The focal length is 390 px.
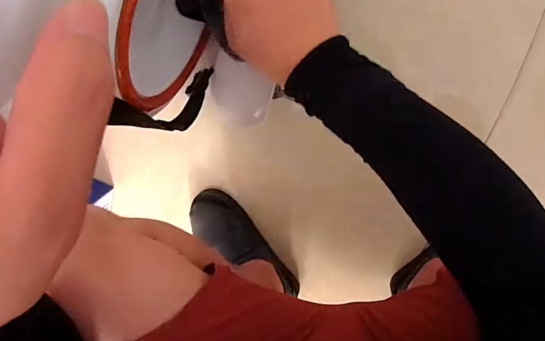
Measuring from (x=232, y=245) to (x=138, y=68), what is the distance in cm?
33.4

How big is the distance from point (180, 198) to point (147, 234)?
1.079 feet

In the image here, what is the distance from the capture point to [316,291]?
69.3 cm

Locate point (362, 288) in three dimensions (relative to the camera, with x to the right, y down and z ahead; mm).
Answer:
(166, 210, 672)

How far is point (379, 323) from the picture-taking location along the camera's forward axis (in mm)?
427

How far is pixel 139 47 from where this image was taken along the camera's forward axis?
0.404m

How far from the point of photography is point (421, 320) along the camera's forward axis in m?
0.369

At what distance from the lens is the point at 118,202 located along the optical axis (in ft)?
2.363

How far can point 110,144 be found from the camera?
2.280 feet

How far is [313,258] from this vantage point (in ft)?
2.212

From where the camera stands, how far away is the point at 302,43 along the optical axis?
0.298 meters

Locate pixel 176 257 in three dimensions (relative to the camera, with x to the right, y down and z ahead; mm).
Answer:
(-91, 81, 356)

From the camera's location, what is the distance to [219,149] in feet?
2.123

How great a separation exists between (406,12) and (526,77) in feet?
0.692

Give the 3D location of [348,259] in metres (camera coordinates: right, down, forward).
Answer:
(0.134, 0.152, 0.660)
